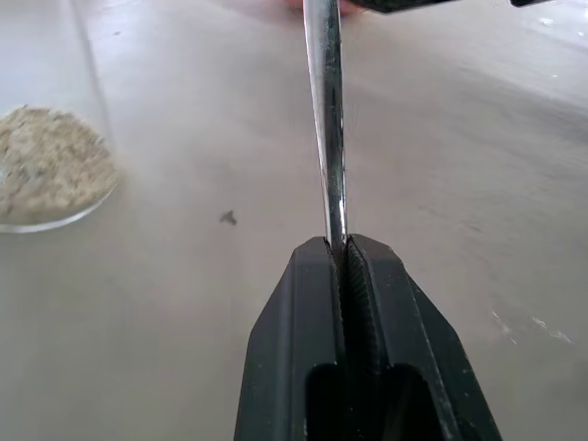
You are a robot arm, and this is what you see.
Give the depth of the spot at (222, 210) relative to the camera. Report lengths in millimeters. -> 173 mm
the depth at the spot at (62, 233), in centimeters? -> 16.1 cm
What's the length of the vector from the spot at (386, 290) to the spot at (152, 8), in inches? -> 13.1 in
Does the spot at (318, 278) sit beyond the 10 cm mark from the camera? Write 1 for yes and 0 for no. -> 0
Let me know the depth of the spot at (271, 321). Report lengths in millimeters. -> 67 mm
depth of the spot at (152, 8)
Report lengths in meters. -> 0.319 m
